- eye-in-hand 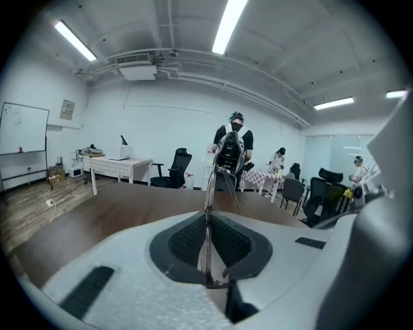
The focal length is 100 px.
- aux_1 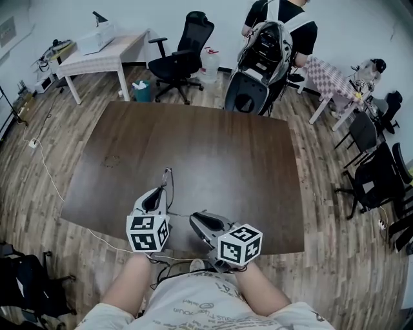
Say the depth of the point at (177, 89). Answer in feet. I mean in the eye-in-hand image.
7.1ft
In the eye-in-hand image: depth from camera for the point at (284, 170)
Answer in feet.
9.9ft
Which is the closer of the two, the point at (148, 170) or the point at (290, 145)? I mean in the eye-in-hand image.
The point at (148, 170)
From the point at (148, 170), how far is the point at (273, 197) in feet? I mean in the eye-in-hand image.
10.4ft
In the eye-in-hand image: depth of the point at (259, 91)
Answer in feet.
7.6ft
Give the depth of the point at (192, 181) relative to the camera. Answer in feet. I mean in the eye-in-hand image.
7.1ft
